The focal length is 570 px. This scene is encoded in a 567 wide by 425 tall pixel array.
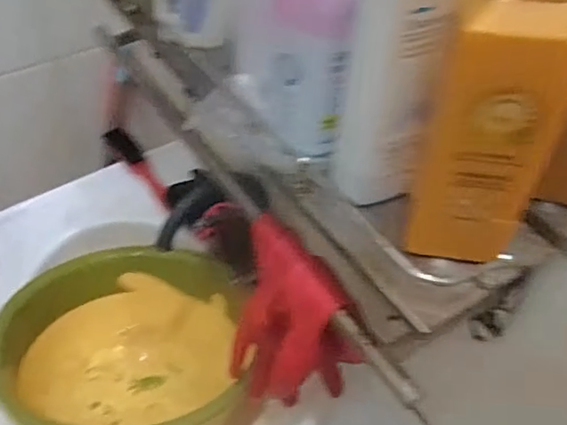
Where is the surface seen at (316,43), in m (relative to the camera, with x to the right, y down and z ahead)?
(0.021, -0.108, 0.364)

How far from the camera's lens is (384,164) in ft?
1.25

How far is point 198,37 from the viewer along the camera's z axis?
542 millimetres

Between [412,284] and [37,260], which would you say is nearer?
[412,284]

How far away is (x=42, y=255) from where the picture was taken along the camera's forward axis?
2.708 ft

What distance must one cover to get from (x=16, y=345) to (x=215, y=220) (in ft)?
0.96

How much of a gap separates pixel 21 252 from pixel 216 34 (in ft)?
1.59

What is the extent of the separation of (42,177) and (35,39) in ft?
0.98

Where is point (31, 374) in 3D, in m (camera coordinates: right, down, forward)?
(-0.341, 0.220, 0.759)

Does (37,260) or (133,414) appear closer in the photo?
(133,414)

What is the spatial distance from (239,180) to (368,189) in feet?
0.56

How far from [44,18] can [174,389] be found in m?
0.70

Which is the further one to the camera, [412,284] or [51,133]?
[51,133]

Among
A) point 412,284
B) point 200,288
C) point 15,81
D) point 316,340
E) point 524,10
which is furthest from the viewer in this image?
point 15,81

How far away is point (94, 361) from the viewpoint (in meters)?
0.78

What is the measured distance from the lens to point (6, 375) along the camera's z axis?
65.4 centimetres

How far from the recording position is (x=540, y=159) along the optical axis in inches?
11.94

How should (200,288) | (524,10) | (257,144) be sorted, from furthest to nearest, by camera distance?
1. (200,288)
2. (257,144)
3. (524,10)

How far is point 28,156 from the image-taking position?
116.1cm

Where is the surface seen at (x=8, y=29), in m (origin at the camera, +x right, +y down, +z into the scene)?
(-0.490, -0.326, 0.999)

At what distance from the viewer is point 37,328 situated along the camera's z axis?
69.9 cm

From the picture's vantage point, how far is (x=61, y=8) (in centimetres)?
100.3

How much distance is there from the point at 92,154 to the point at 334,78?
0.92m
